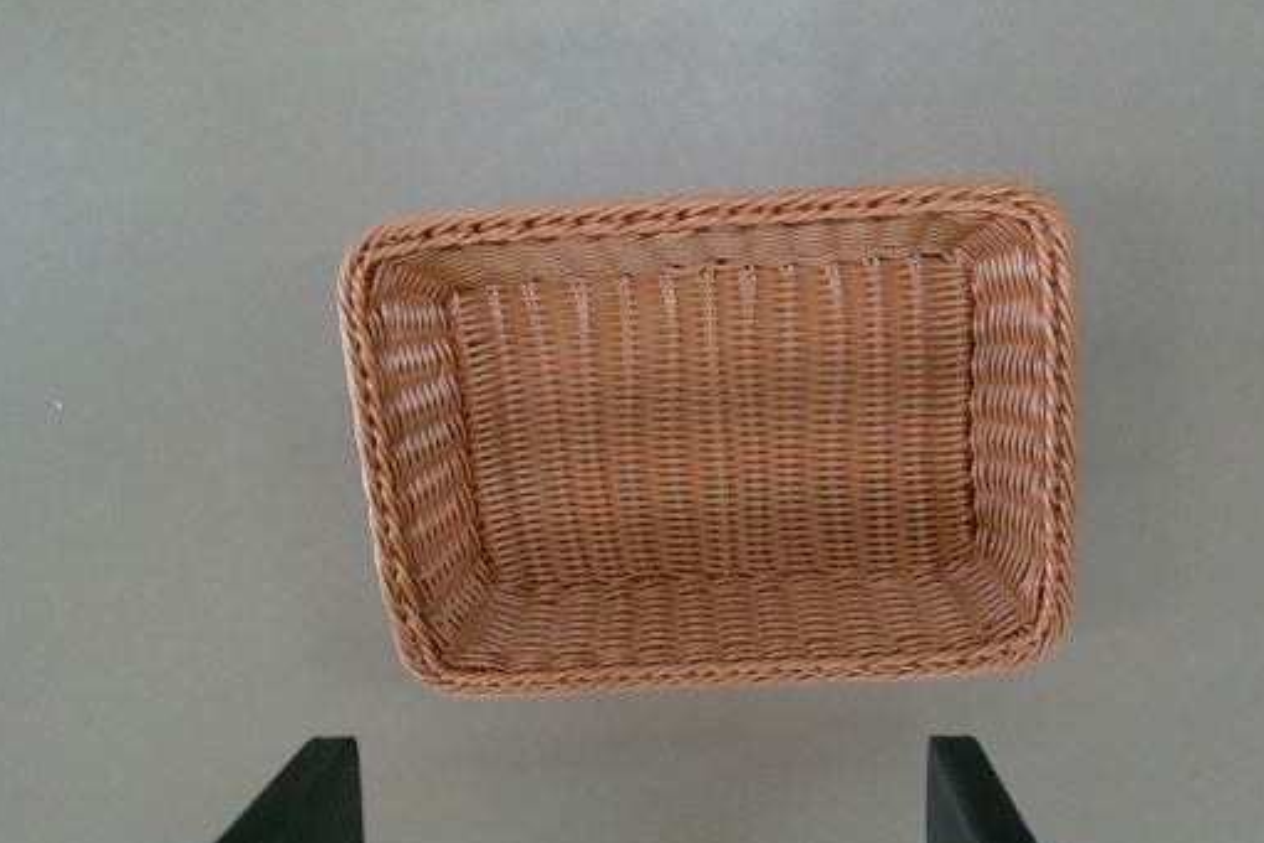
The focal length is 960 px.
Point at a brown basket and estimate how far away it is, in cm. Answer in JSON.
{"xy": [752, 435], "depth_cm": 51.4}
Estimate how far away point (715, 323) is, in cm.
50.2
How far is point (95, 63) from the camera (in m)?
0.488
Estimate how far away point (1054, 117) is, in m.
0.481
